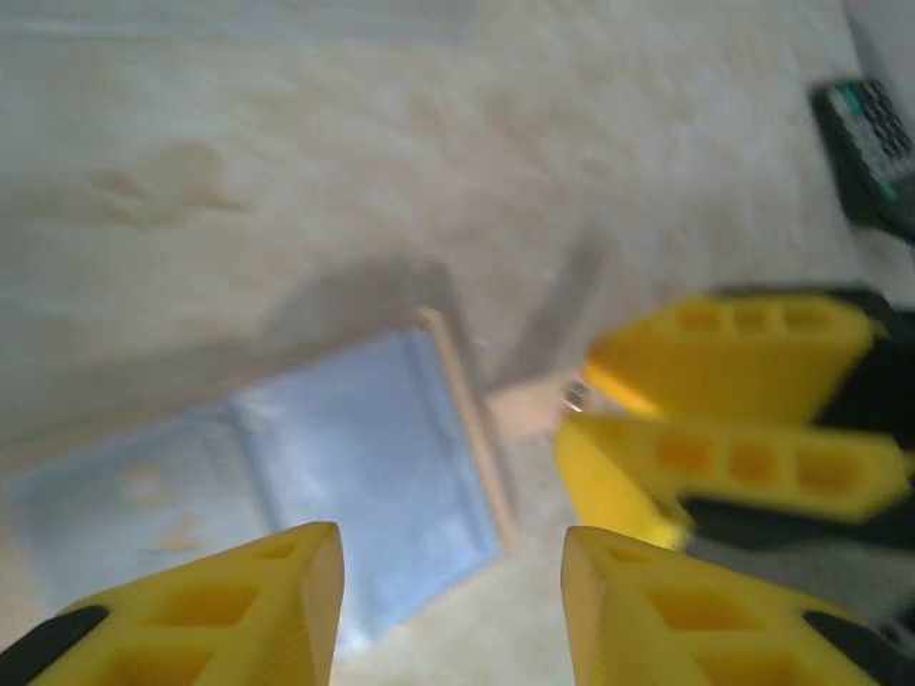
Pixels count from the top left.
- The card holder at 359,473: how far in front of the fingers, along the direction the hand points? Answer in cm. Reply in plain English.
- Something like 8.8 centimetres.
- From the jaws, how far left or right is the card holder at 359,473? Answer in cm. Reply in plain English.
- That's 3.2 centimetres left.
